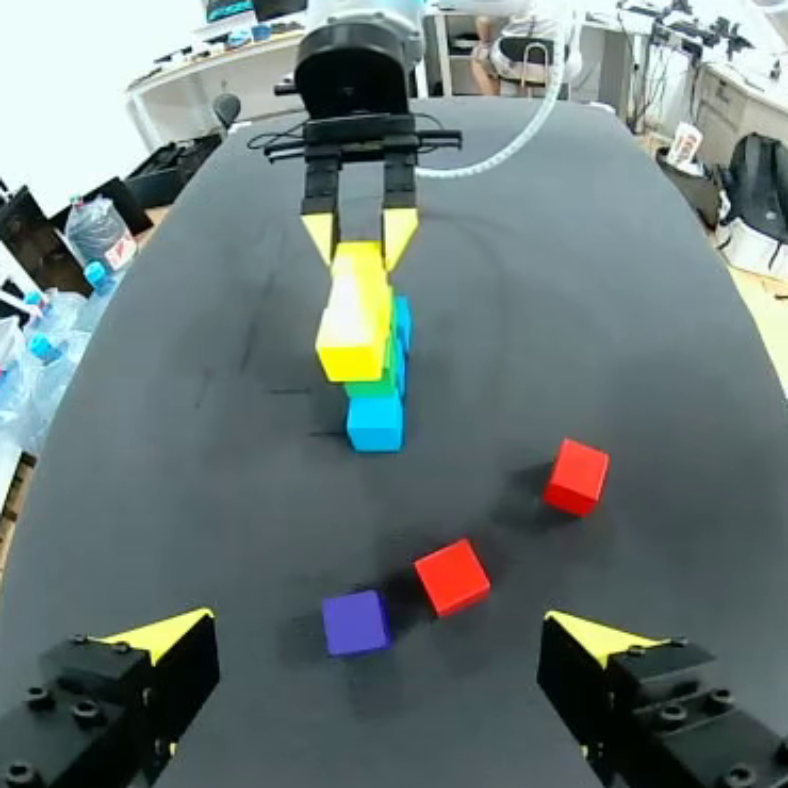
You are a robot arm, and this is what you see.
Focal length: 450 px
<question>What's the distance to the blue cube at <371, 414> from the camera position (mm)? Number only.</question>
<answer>273</answer>
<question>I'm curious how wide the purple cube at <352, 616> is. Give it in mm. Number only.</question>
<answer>33</answer>
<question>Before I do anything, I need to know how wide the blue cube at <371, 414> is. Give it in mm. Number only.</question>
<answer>32</answer>
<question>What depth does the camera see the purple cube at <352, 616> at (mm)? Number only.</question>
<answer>221</answer>
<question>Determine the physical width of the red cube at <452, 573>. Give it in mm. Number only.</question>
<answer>30</answer>
